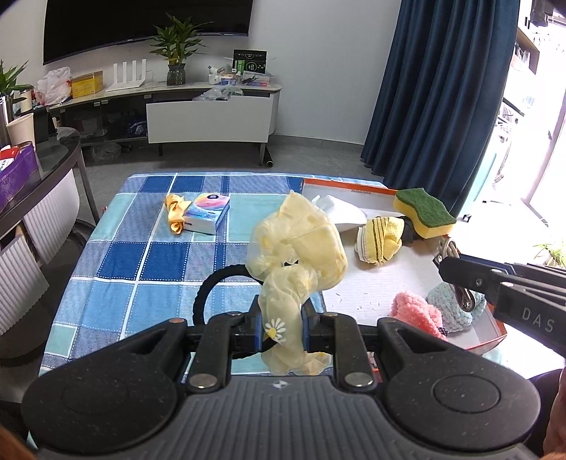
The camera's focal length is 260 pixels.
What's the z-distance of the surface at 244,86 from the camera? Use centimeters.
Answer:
112.4 cm
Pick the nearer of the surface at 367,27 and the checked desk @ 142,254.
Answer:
the checked desk @ 142,254
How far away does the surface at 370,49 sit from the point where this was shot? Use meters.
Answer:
1.264 m
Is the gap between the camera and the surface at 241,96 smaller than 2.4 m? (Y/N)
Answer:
Y
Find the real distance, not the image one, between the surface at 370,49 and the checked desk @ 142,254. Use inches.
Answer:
67.8 in
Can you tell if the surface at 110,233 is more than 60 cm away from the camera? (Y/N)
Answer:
N
